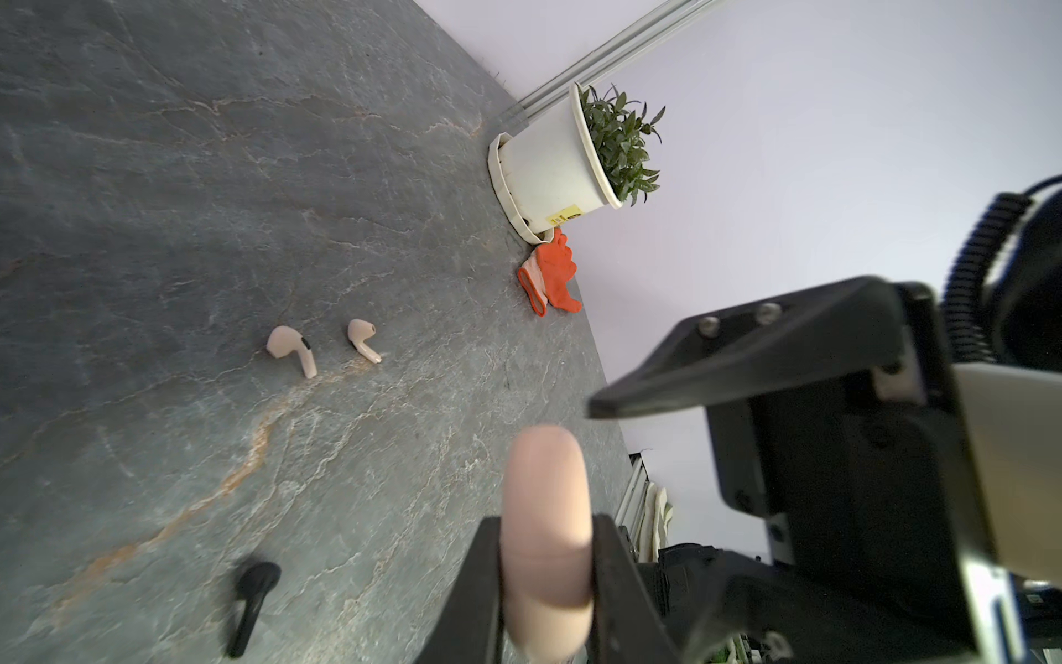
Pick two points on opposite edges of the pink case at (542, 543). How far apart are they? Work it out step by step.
Real size: about 1.9 cm
Opposite edges: (500, 544), (591, 543)
Apparent size = sqrt((591 - 500)^2 + (544 - 543)^2) = 91 px
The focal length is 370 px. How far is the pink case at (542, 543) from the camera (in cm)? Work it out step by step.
Depth = focal length * real size / apparent size = 370 * 1.9 / 91 = 7.7 cm
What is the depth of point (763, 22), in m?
0.633
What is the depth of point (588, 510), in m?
0.082
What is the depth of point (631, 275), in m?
0.759
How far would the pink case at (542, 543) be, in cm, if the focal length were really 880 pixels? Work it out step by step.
Depth = focal length * real size / apparent size = 880 * 1.9 / 91 = 18.4 cm
